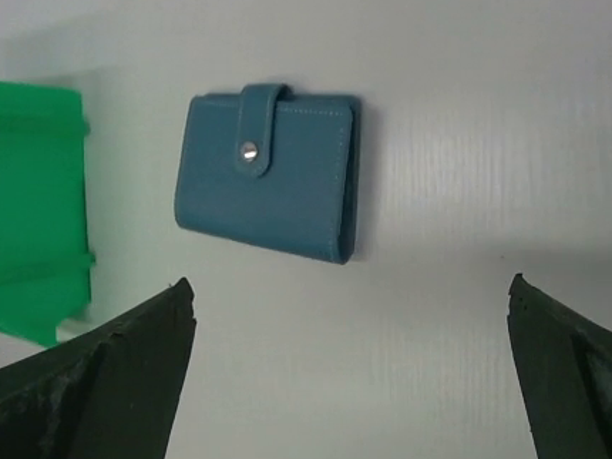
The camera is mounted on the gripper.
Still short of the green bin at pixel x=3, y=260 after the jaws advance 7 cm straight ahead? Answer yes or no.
yes
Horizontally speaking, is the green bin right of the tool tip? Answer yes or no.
no
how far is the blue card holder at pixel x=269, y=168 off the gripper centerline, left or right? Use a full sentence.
The sideways correction needed to align the end effector with the blue card holder is 4.3 cm left.
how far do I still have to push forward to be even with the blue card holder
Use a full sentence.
Only counting the approach direction, the blue card holder is forward of the fingertip plane by 11.4 cm.
